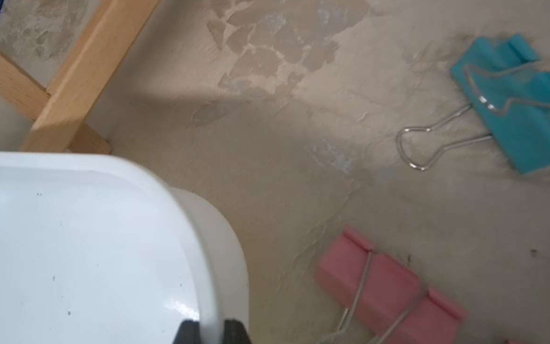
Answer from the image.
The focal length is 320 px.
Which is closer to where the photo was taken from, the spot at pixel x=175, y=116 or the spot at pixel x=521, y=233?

the spot at pixel x=521, y=233

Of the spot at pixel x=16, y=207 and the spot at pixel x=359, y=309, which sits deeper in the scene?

the spot at pixel x=16, y=207

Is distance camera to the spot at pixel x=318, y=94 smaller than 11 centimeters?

nope

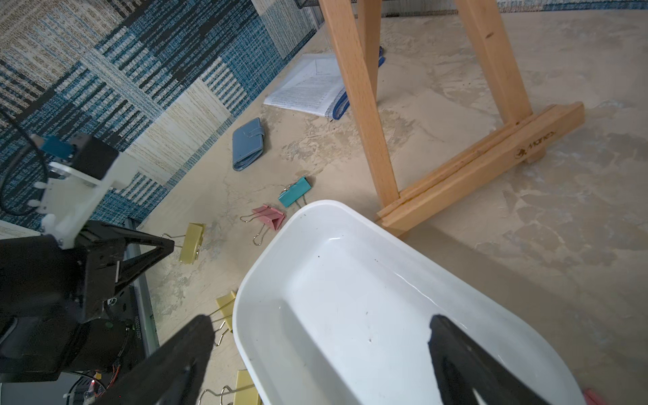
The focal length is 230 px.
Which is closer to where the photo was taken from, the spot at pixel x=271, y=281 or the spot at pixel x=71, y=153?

the spot at pixel x=71, y=153

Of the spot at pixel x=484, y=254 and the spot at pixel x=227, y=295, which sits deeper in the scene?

the spot at pixel x=227, y=295

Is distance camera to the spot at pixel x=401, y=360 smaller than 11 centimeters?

nope

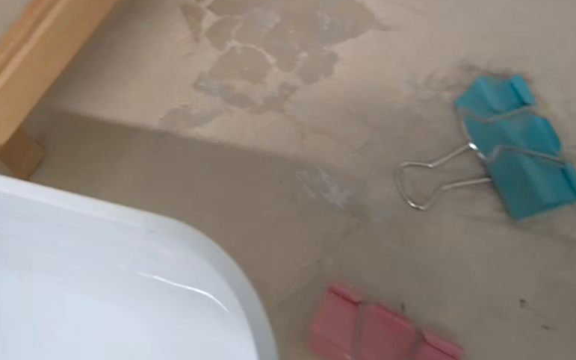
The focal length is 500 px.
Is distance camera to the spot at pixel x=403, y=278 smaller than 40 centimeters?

yep

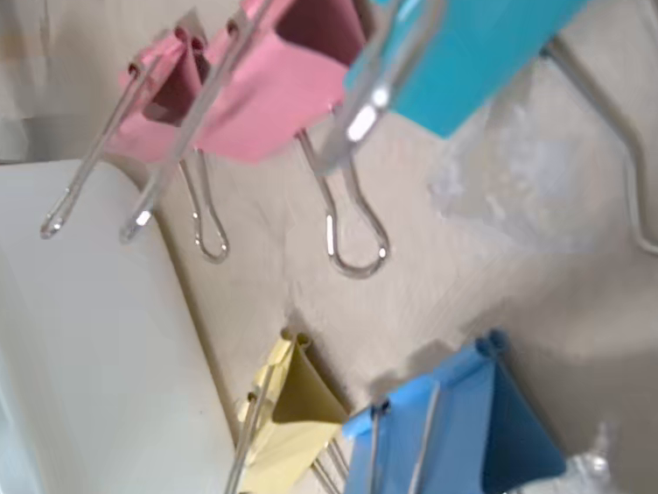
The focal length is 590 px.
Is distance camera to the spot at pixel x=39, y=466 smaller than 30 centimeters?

yep

